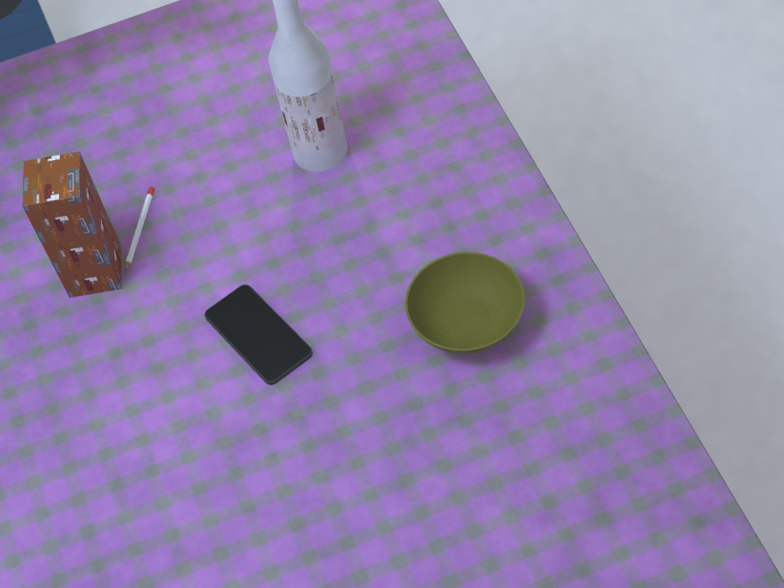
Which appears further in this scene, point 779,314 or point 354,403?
point 779,314

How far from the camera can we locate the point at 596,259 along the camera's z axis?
2925mm

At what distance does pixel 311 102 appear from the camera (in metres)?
1.87

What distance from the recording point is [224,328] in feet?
6.04

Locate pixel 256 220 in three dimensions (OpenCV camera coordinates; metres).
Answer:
(-0.181, -0.098, 1.945)

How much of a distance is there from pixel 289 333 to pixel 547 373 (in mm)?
327

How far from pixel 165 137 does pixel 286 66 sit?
0.30 meters

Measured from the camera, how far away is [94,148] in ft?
6.74

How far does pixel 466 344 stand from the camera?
1788 millimetres

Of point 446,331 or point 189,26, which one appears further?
point 189,26

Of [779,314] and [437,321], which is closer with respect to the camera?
[437,321]

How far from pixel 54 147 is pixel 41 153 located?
0.02 metres

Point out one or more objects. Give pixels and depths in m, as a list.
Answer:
- phone (258, 334): 1.828 m
- box (72, 223): 1.785 m

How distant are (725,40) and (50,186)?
1912mm

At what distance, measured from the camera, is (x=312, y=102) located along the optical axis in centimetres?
187.2

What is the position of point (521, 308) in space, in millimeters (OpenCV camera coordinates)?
(157, 18, 1760)

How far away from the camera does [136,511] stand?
1.71 metres

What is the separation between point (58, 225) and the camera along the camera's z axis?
1784 millimetres
